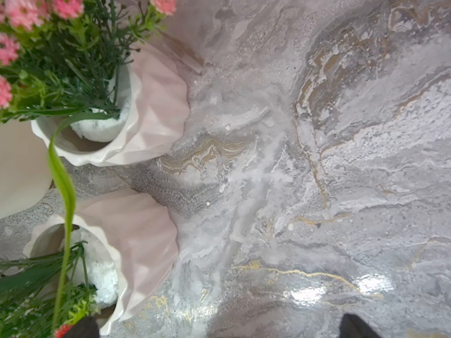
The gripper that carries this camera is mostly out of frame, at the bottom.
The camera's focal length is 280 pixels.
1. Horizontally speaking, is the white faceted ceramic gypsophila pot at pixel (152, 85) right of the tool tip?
no
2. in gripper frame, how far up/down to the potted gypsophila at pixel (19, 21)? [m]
0.088 m up
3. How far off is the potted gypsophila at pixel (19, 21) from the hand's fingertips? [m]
0.112 m
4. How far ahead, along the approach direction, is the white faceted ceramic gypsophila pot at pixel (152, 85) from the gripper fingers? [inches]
4.6 in
